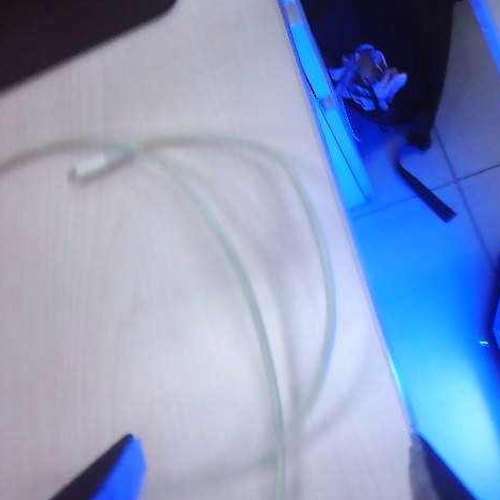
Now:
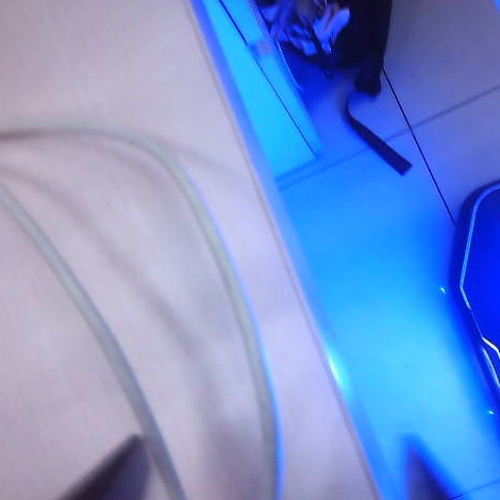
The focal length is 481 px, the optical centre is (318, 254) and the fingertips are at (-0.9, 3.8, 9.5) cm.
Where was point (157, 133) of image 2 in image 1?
[272, 146]
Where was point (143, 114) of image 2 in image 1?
[263, 134]
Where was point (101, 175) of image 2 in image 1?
[233, 171]
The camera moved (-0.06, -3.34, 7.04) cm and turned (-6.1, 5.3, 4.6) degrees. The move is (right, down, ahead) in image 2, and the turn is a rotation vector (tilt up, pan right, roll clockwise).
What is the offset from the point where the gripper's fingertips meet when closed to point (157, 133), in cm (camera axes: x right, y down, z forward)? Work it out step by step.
In image 1: (272, 146)
Lens distortion: small
Without the rotation = (272, 146) rotated by (6.1, -5.3, -4.6) degrees = (213, 95)
Shift in x = 213 - 157 = 56 px
Pixels from centre = 213 - 318 = -105 px
Depth = (focal length * move right - pixels from centre * move ahead) / shift = (481 * (-0.06) - (-105) * 7.04) / 56 = (-28.86 - (-739.2)) / 56 = 710.34 / 56 = 12.7 cm
Right of the camera = (x - centre x) * depth / focal length = (157 - 318) * 12.7 / 481 = -4.3 cm
Down from the camera = (y - centre y) * depth / focal length = (133 - 254) * 12.7 / 481 = -3.2 cm
Offset = (right, down, depth) - fingertips = (-4.3, -3.2, 12.7) - (-0.9, 3.8, 9.5) = (-3.4, -7.0, 3.2) cm
Between the fingers? no
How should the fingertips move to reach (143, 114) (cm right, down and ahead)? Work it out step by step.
In image 1: (263, 134)
Lens distortion: small
Without the rotation = (263, 134) rotated by (6.1, -5.3, -4.6) degrees = (203, 82)
Shift in x = 203 - 143 = 60 px
Pixels from centre = 203 - 318 = -115 px
Depth = (focal length * move right - pixels from centre * move ahead) / shift = (481 * (-0.06) - (-115) * 7.04) / 60 = (-28.86 - (-809.6)) / 60 = 780.74 / 60 = 13.0 cm
Right of the camera = (x - centre x) * depth / focal length = (143 - 318) * 13.0 / 481 = -4.7 cm
Down from the camera = (y - centre y) * depth / focal length = (114 - 254) * 13.0 / 481 = -3.8 cm
Offset = (right, down, depth) - fingertips = (-4.7, -3.8, 13.0) - (-0.9, 3.8, 9.5) = (-3.8, -7.6, 3.5) cm
Between the fingers? no
